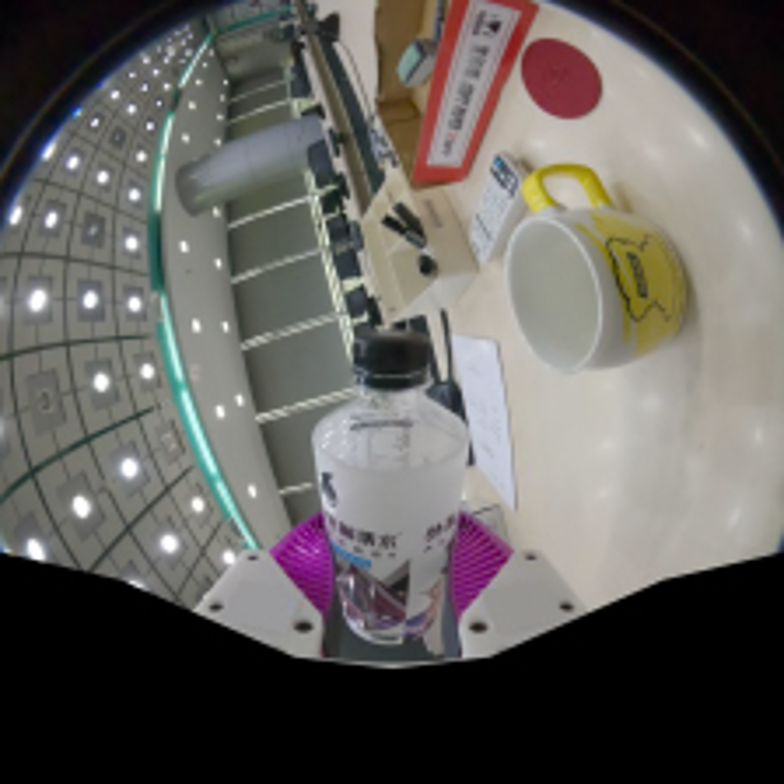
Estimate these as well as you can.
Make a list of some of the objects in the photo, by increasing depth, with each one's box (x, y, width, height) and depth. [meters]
yellow and white mug: [504, 164, 182, 210], 0.096 m
small white box: [469, 154, 59, 108], 0.229 m
white paper sheet: [452, 336, 62, 172], 0.495 m

